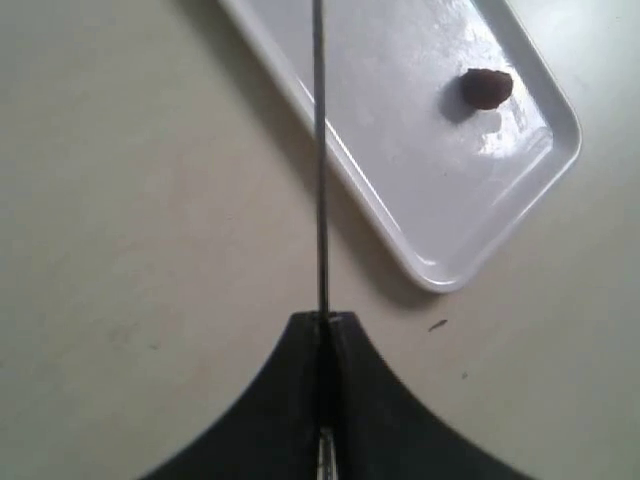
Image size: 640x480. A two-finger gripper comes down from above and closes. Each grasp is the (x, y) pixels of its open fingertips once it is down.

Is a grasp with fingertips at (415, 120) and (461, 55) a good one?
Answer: No

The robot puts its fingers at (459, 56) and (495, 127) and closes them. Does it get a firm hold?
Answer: Yes

